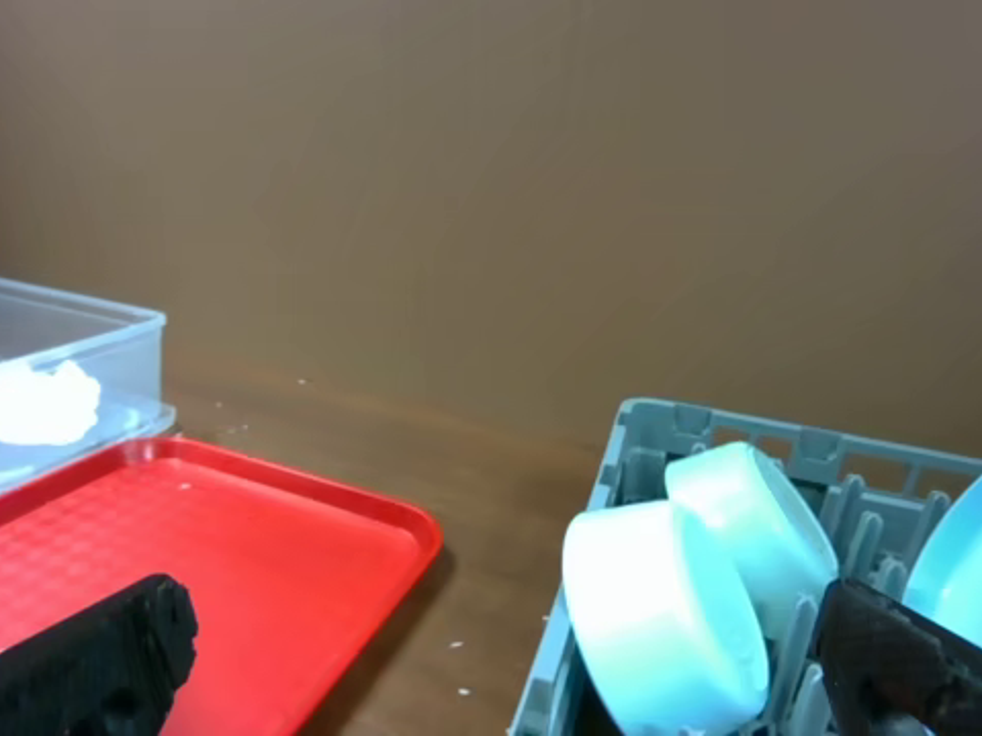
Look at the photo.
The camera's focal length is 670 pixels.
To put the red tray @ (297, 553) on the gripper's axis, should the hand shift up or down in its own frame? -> down
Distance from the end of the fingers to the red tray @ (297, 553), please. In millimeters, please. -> 403 millimetres
